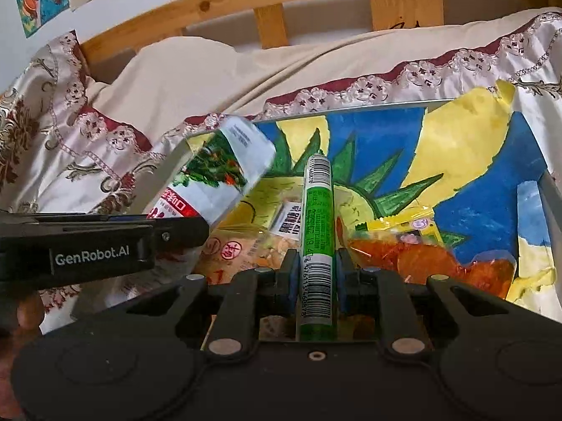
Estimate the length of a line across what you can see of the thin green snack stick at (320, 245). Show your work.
Physical size ≈ 1.6 cm
Opposite edges: (300, 245), (335, 246)
Size in pixels = √((335 − 300)² + (246 − 245)²) = 35 px
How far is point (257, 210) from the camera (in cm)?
27.0
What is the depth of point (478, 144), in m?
0.246
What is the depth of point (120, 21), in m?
0.515
